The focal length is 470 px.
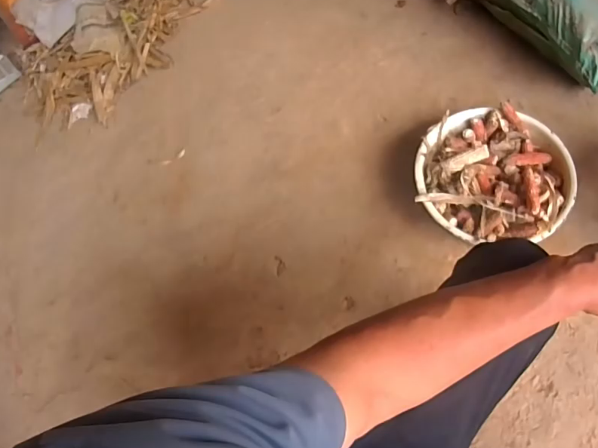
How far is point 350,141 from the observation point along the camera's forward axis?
3.803 ft

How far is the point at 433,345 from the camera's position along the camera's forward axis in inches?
14.28

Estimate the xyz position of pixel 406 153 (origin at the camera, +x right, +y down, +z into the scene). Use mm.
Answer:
(266, -177, 1125)

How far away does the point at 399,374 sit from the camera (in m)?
0.358

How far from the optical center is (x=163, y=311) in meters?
1.061

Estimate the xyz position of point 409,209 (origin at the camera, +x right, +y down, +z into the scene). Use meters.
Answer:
(0.250, -0.033, 1.032)

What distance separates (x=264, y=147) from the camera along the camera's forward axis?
3.986 feet

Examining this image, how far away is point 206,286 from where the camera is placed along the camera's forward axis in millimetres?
1079

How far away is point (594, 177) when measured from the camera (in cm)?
96.8

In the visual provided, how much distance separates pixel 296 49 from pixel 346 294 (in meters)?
0.780

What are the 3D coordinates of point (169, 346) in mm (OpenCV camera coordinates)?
(-300, 281, 1017)

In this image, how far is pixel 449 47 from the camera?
1.245 metres

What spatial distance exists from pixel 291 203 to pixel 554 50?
0.818m

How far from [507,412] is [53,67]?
1.847 metres

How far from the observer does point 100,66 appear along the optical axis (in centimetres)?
148.8
